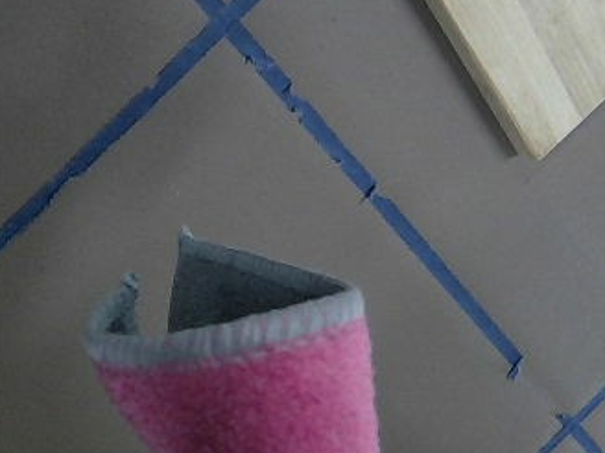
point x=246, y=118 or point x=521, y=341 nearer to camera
point x=246, y=118

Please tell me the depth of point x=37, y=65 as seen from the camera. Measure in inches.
14.5

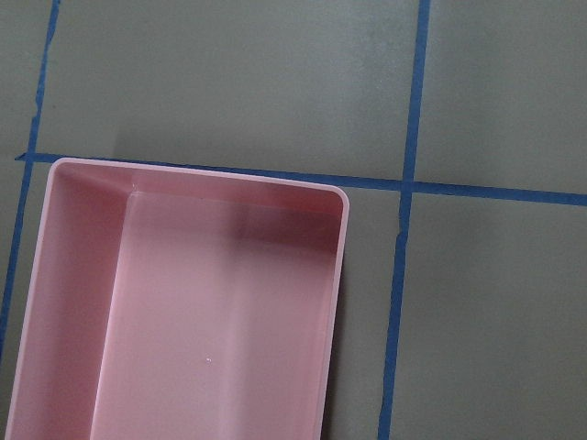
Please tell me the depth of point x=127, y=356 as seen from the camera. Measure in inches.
16.6

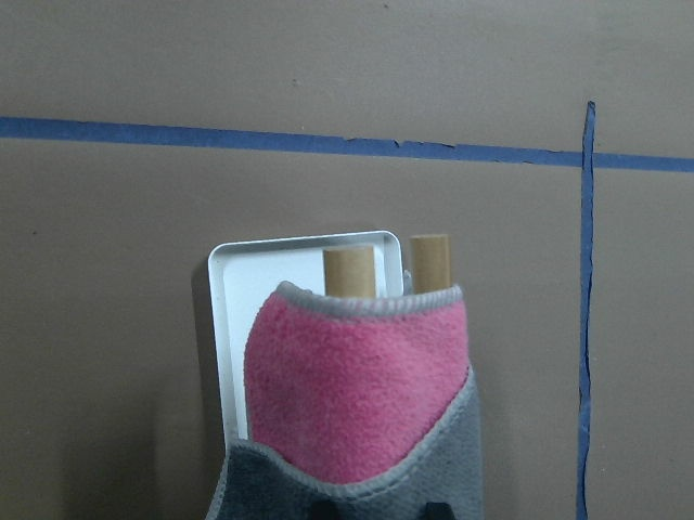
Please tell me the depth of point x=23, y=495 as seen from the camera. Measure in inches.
9.6

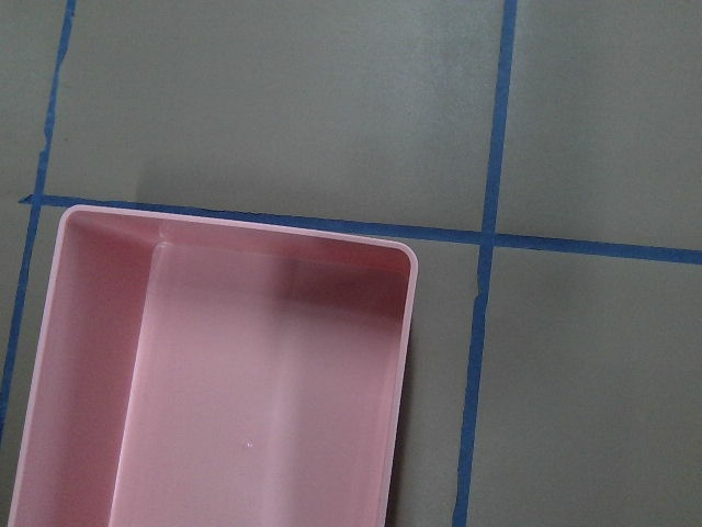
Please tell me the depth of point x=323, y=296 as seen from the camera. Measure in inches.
16.2

